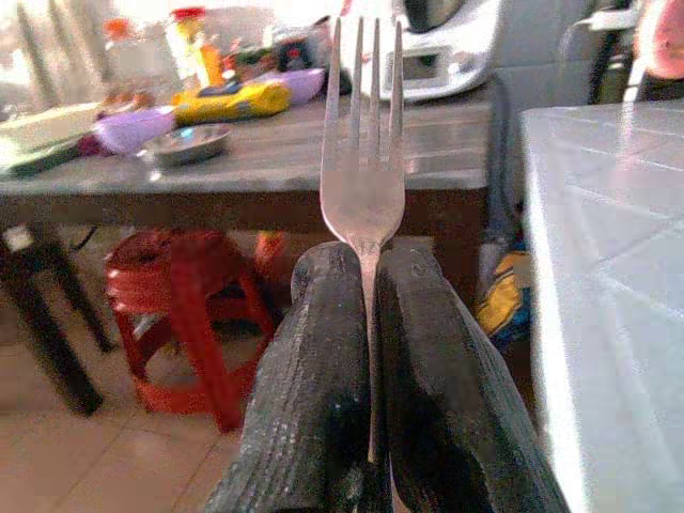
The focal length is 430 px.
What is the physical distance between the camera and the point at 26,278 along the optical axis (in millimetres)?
1002

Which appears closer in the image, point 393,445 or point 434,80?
point 393,445

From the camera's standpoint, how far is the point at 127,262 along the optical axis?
958mm

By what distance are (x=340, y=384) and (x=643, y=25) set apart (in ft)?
2.524

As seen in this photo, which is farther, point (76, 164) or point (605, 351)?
point (76, 164)

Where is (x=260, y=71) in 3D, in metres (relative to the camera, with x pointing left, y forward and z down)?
(0.205, 1.063, -0.443)

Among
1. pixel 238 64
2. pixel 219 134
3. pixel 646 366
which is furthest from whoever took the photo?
pixel 238 64

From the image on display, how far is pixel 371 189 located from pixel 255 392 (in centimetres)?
7.1

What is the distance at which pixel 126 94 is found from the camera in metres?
1.192

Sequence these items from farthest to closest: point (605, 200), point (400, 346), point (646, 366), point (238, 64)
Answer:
point (238, 64) → point (605, 200) → point (646, 366) → point (400, 346)

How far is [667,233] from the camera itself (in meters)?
0.313

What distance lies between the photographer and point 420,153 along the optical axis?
0.555 metres

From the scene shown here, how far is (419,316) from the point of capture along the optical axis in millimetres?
68

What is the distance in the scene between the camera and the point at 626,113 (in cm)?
63.0

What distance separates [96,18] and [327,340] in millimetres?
1560

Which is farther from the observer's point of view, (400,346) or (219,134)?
(219,134)

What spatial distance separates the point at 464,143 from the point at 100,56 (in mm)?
1254

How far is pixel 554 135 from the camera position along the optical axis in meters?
0.576

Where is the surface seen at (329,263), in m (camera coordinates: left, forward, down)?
(0.003, 0.086, 0.002)

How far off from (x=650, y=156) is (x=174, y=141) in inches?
27.21

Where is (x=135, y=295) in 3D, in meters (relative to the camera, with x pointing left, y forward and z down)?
(0.455, 0.941, 0.097)

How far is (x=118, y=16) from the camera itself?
4.062ft

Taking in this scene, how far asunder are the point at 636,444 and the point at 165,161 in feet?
2.220
